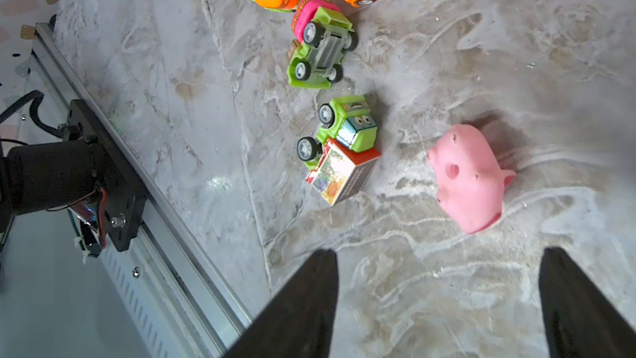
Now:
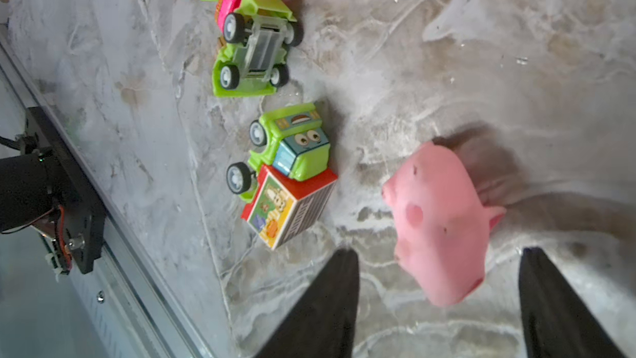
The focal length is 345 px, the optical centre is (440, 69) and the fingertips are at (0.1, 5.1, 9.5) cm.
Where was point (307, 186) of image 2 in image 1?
[361, 157]
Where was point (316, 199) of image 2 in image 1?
[364, 170]
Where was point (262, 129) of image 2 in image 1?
[330, 110]
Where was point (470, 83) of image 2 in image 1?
[492, 81]
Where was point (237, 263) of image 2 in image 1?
[281, 231]
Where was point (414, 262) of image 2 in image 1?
[453, 203]
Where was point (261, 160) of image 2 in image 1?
[327, 134]
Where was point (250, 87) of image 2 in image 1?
[314, 81]
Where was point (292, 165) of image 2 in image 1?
[352, 139]
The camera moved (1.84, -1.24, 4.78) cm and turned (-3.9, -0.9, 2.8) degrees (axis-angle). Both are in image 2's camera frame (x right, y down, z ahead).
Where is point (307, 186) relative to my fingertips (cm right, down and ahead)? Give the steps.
In image 1: (361, 157)
Lens distortion: small
With the camera's turn undone = (361, 157) rotated by (3.9, 0.9, -2.8) degrees = (372, 136)
Disparity in x = 372 - 307 = 65 px
Pixels from centre = 372 - 440 = -68 px
Depth = (focal length * move right - pixels from centre * move ahead) / disparity = (345 * 1.84 - (-68) * 4.78) / 65 = (634.8 - (-325.04)) / 65 = 959.84 / 65 = 14.8 cm
Right of the camera: about -5.7 cm
Down from the camera: about 4.7 cm
From the fingertips = (right, down, depth) - fingertips = (-5.7, 4.7, 14.8) - (0.1, 5.1, 9.5) = (-5.8, -0.4, 5.3) cm
Between the fingers? no
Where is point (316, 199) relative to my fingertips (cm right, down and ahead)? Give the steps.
In image 1: (364, 170)
Lens distortion: small
With the camera's turn undone = (364, 170) rotated by (3.9, 0.9, -2.8) degrees = (375, 148)
Disparity in x = 375 - 316 = 59 px
Pixels from centre = 375 - 440 = -65 px
Depth = (focal length * move right - pixels from centre * move ahead) / disparity = (345 * 1.84 - (-65) * 4.78) / 59 = (634.8 - (-310.7)) / 59 = 945.5 / 59 = 16.0 cm
Right of the camera: about -5.7 cm
Down from the camera: about 5.6 cm
From the fingertips = (right, down, depth) - fingertips = (-5.7, 5.6, 16.0) - (0.1, 5.1, 9.5) = (-5.8, 0.5, 6.5) cm
Between the fingers? no
